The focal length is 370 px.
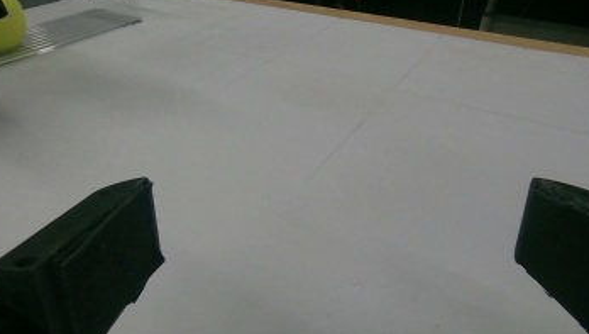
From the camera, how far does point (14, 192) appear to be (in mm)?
205

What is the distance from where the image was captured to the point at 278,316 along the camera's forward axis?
0.142 metres

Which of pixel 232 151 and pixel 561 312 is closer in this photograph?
pixel 561 312

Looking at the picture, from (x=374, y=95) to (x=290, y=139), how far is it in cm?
8.7

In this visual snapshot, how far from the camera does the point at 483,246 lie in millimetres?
166

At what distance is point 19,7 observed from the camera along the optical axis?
0.345 m

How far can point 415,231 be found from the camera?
17.5 centimetres

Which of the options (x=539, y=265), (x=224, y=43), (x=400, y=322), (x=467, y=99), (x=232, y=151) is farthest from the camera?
(x=224, y=43)

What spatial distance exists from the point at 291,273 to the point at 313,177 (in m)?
0.066

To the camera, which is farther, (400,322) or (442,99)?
(442,99)

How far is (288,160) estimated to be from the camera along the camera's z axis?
0.222 meters

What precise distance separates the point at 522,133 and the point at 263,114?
0.578 feet

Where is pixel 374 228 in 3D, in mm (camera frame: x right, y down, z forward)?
(39, 30, 177)

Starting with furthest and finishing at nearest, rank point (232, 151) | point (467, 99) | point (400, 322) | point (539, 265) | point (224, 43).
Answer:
point (224, 43)
point (467, 99)
point (232, 151)
point (400, 322)
point (539, 265)

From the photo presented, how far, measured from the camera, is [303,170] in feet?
0.702

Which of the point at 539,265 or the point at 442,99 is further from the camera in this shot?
the point at 442,99

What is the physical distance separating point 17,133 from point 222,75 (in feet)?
0.502

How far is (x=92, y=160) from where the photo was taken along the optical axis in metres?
0.227

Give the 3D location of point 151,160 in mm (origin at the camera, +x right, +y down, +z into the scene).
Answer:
(-87, -4, 226)

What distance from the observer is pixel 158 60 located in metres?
0.351

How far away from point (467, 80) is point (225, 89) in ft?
0.651

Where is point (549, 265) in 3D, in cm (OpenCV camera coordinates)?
(5.7, 2.2, 7.9)

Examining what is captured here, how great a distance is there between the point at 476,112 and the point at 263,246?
187 mm
